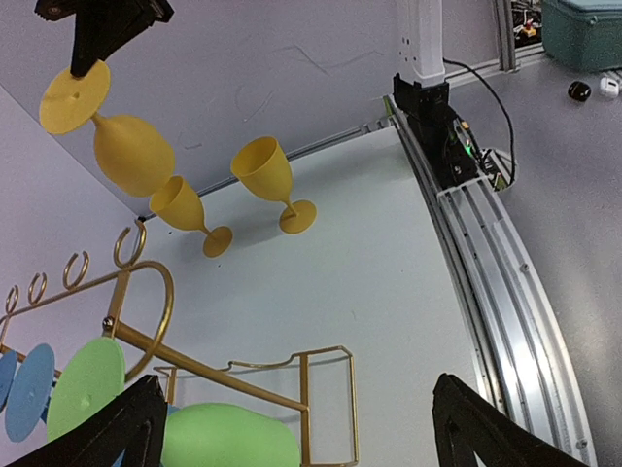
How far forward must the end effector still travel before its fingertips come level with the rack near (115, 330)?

about 6 centimeters

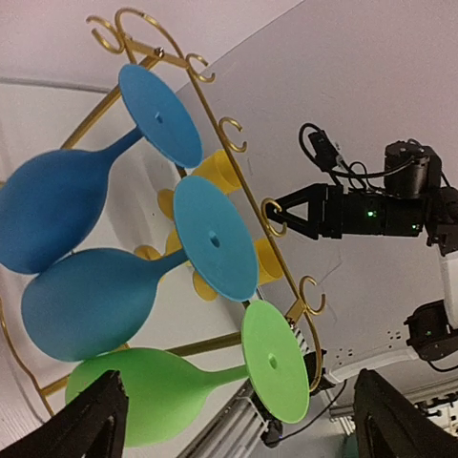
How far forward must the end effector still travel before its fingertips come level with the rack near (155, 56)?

about 20 centimeters

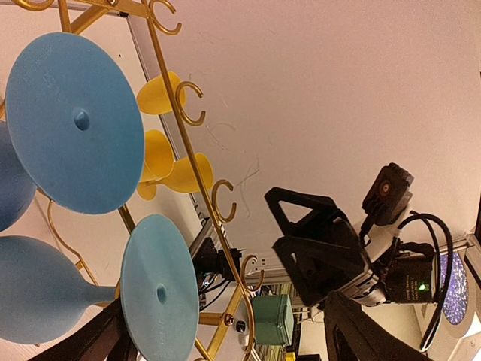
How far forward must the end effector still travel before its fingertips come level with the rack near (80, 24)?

about 10 centimeters

